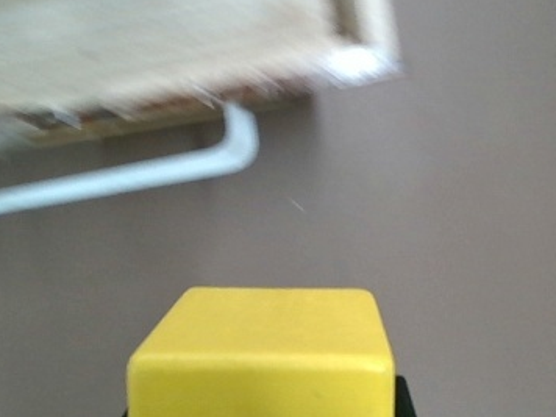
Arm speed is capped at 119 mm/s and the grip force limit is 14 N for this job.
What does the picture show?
A yellow block-like object sits at the bottom of a blurry view, with a pale bent bar and a cream-coloured, wood-like object above it.
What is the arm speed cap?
119 mm/s
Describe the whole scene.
A plain grey-brown surface fills most of the view, with a yellow block-like object at the bottom. At the upper left is a blurry cream-coloured object with a rough-looking edge, and a pale bent bar sticks out below it.
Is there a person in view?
No, there is no person in view.
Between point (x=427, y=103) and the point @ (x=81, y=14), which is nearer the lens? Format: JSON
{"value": "point @ (x=81, y=14)"}
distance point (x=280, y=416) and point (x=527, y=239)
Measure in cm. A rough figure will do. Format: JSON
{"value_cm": 44}
